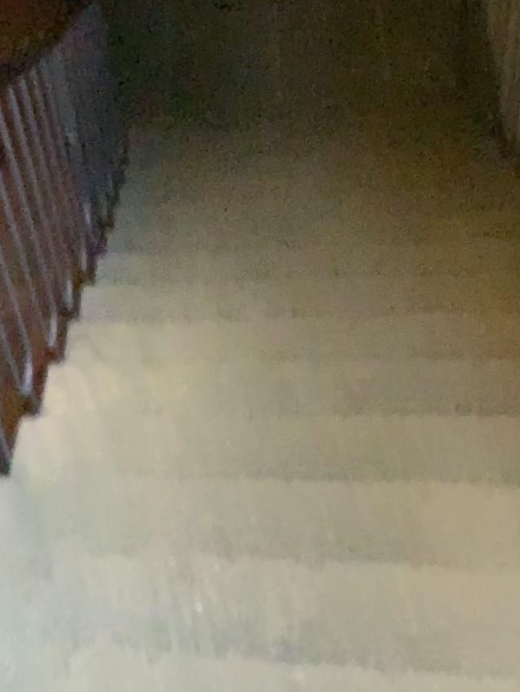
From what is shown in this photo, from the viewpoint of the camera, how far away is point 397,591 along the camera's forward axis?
97.9 inches

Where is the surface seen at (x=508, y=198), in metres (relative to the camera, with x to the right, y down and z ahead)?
(0.93, -0.55, 4.86)

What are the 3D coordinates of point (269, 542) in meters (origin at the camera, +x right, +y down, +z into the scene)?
(0.02, 0.40, 2.68)

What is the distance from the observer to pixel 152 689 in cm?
222

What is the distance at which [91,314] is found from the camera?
3953 mm

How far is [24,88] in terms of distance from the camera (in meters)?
3.49

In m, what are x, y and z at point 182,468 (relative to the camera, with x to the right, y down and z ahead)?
(-0.17, 0.28, 3.02)

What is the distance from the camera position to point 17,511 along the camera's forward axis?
9.26 feet

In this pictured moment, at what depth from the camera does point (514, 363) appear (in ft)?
11.5

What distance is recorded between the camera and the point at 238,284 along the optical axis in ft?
13.6

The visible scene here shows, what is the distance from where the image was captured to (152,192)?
5016mm

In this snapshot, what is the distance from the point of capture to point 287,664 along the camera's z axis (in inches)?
89.4

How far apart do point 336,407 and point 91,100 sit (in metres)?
1.44
